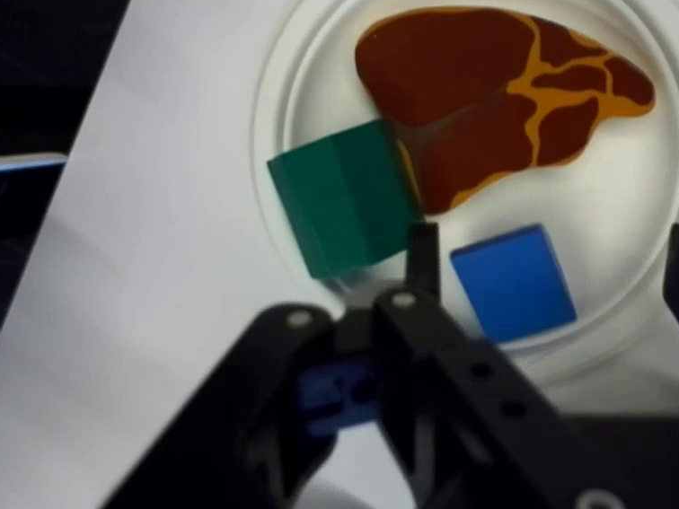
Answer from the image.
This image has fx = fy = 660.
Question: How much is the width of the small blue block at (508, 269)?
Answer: 24 millimeters

